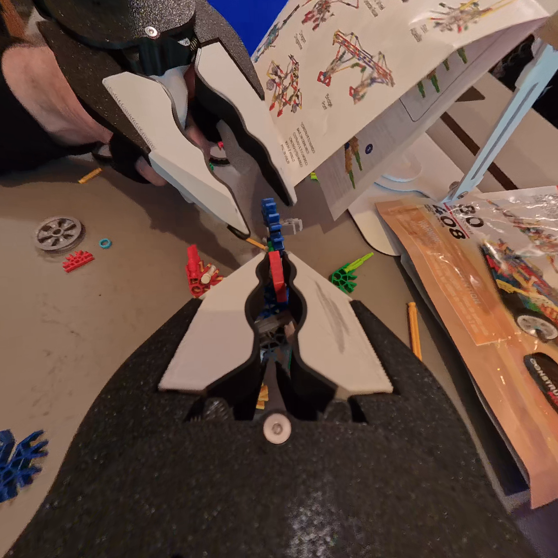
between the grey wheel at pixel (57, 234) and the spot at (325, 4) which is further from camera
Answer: The grey wheel at pixel (57, 234) sits farther back.
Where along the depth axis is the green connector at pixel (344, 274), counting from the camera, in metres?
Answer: Around 0.213 m.
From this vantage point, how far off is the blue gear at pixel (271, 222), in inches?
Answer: Maybe 5.4 in.
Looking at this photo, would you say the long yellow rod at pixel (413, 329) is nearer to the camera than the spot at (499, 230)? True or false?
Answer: True.
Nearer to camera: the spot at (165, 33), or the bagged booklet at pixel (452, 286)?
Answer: The spot at (165, 33) is closer to the camera.
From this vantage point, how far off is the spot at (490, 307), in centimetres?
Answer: It's roughly 19.1 cm from the lens.
